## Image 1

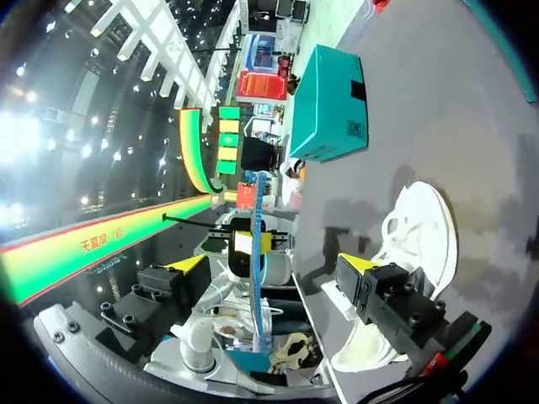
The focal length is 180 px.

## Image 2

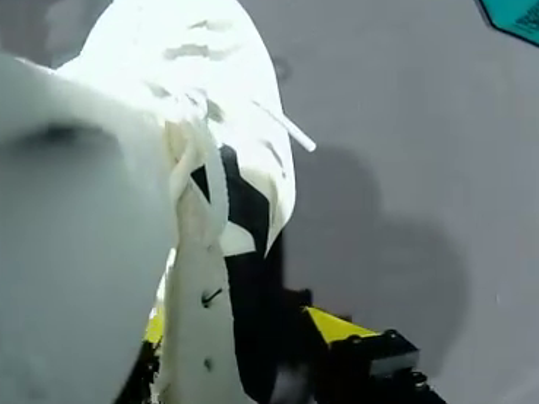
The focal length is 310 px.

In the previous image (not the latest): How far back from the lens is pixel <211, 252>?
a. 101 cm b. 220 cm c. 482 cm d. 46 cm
c

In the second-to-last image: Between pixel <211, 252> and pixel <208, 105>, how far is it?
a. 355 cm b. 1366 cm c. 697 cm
c

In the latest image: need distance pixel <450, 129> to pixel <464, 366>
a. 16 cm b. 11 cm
a

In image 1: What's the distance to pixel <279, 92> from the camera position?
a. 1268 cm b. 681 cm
b

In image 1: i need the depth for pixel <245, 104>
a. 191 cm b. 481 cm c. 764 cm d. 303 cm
c

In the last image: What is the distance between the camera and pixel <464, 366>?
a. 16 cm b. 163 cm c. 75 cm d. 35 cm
a

